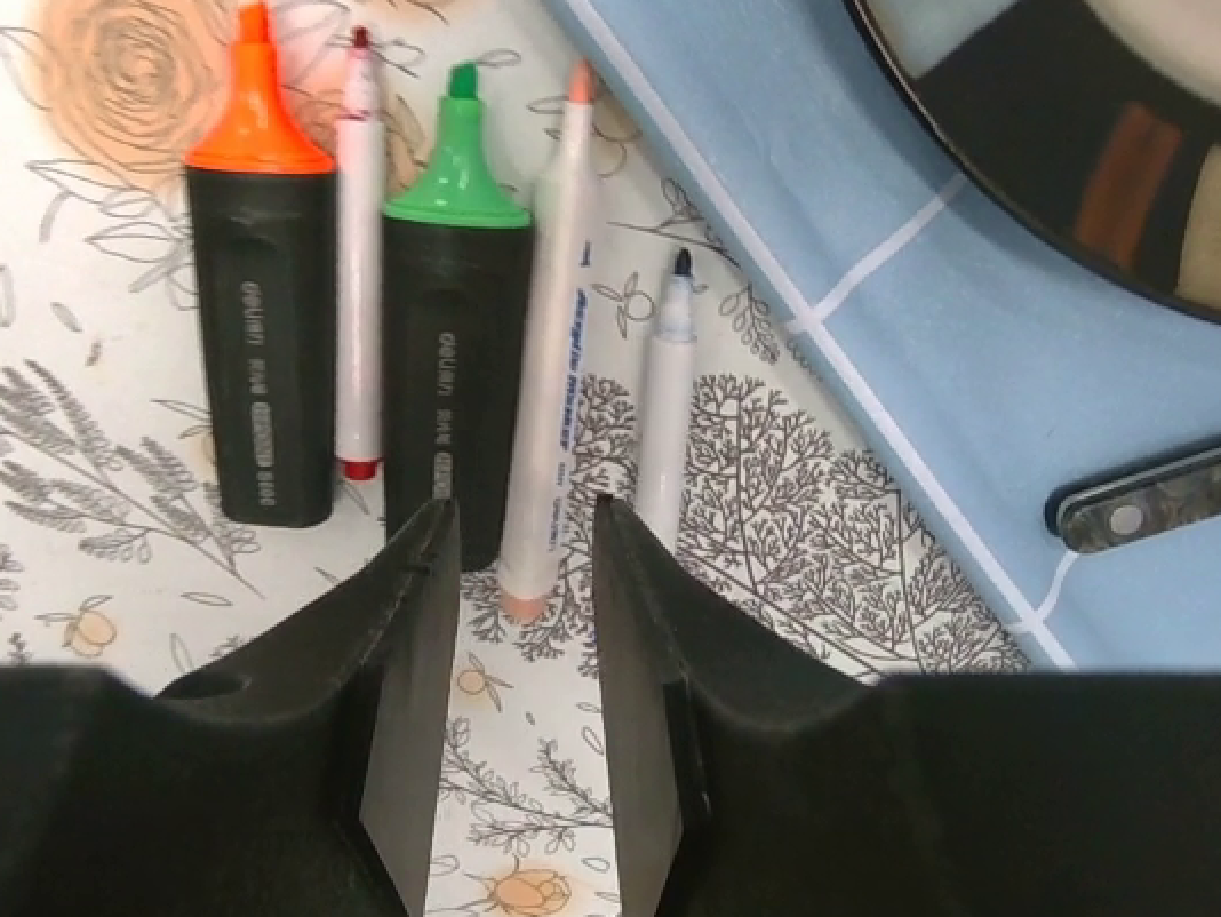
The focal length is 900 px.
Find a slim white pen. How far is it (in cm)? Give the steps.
Position in the image: (357, 129)
Edge pixels: (358, 479), (362, 28)
Span in pixels = sqrt((362 - 358)^2 + (479 - 28)^2) = 451 px
Actual span: about 8.6 cm
Depth = focal length * actual span / span in pixels = 900 * 8.6 / 451 = 17.2 cm
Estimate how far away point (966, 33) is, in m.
0.137
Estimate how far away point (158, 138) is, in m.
0.171
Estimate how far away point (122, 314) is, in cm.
18.4
